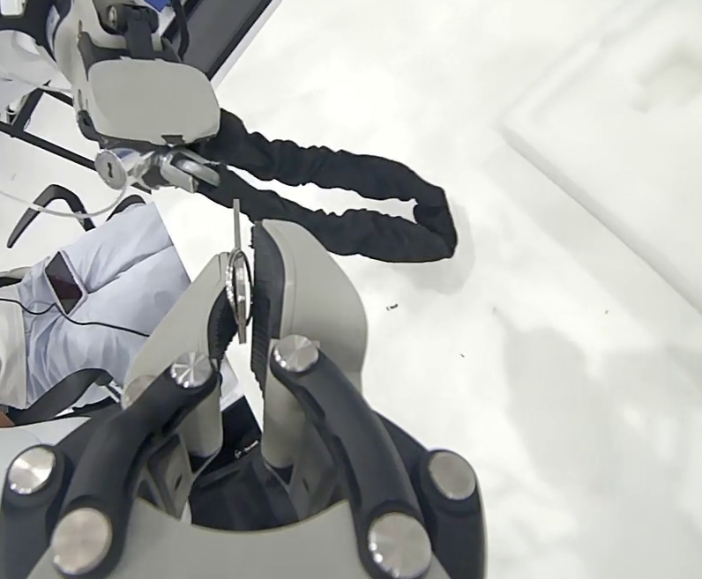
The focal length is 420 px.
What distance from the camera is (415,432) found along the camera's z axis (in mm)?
418

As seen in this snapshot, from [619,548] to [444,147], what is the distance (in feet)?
1.183

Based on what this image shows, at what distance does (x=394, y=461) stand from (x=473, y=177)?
0.401 meters

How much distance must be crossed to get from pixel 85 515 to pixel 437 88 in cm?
49.7

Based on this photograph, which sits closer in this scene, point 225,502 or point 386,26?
point 386,26

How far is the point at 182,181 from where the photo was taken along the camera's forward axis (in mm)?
174

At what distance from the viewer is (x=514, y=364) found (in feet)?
1.284

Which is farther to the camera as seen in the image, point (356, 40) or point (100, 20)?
point (356, 40)

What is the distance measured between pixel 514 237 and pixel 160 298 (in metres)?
0.625

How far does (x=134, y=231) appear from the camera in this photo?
820mm

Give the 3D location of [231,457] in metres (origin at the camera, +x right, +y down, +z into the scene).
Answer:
(-0.259, 0.364, 0.900)

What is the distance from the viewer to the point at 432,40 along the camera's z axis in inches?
18.79

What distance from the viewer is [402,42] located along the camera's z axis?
494 millimetres

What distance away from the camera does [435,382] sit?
0.417m

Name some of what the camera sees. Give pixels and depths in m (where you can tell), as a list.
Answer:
- key (237, 256)
- keyhole (113, 167): 0.159 m

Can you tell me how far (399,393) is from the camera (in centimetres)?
43.1

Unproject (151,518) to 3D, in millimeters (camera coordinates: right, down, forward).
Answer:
(-29, 33, 58)

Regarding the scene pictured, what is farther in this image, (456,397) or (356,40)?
(356,40)
